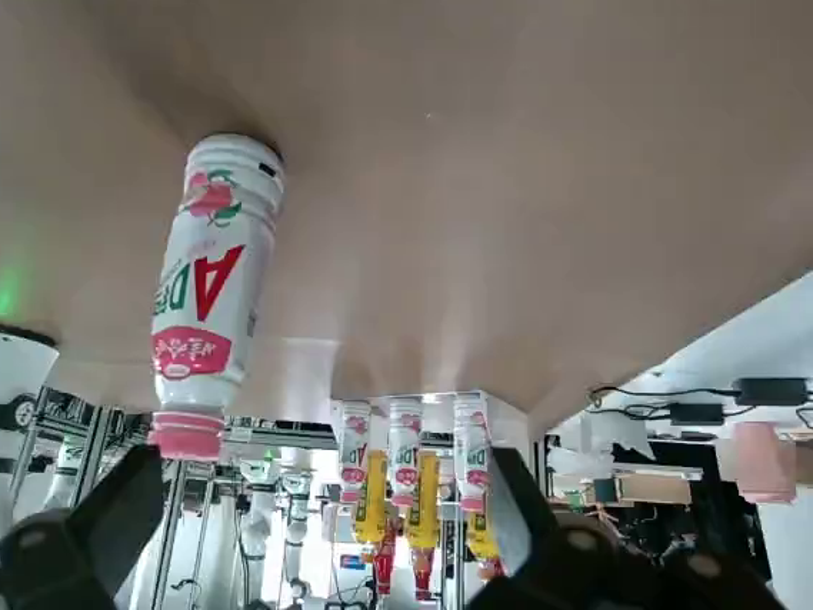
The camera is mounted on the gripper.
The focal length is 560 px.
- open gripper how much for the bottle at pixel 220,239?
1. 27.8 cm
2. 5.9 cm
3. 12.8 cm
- 2. 5.9 cm
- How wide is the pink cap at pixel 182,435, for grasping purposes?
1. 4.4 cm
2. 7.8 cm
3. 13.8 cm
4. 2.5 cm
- 4. 2.5 cm
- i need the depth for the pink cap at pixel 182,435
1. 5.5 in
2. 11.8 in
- 2. 11.8 in
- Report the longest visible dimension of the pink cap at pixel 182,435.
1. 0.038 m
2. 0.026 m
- 1. 0.038 m
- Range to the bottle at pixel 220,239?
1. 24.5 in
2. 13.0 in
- 2. 13.0 in
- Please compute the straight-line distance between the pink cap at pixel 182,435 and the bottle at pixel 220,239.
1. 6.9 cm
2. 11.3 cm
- 2. 11.3 cm
